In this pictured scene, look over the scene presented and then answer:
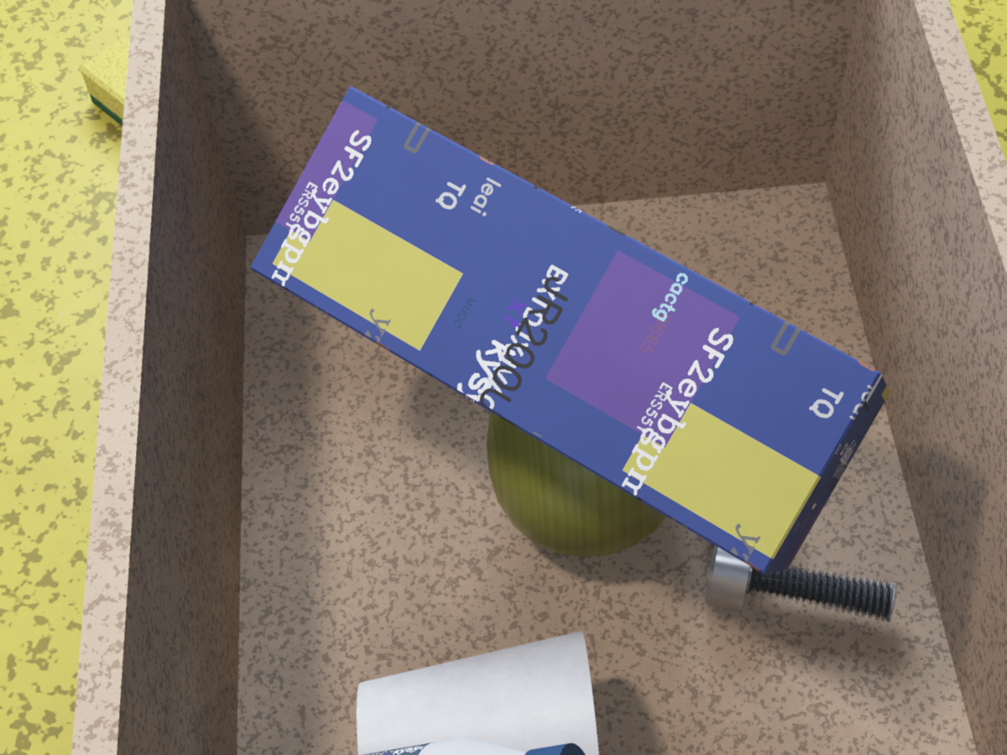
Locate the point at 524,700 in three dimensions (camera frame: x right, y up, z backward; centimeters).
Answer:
(0.7, -10.9, -52.9)

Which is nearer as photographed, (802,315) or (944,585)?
(944,585)

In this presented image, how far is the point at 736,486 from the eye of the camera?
19.08 inches

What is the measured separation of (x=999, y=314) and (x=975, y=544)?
0.09m

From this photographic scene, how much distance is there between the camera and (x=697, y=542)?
639 millimetres

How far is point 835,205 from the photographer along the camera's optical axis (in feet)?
2.39

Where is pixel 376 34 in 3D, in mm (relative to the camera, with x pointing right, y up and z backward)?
(-52, 141, -648)

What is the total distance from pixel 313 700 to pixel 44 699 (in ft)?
0.35

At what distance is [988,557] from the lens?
0.55m

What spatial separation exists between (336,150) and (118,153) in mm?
288

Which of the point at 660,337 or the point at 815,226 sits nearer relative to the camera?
the point at 660,337

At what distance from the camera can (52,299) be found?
732 millimetres

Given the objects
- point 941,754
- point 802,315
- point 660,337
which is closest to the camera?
point 660,337

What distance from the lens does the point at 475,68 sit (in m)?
0.67

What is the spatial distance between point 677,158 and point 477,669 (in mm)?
285

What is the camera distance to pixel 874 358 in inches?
26.84

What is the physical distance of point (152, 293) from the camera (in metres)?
0.52

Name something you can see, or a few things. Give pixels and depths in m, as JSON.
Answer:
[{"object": "box", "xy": [573, 332], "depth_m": 0.503}]
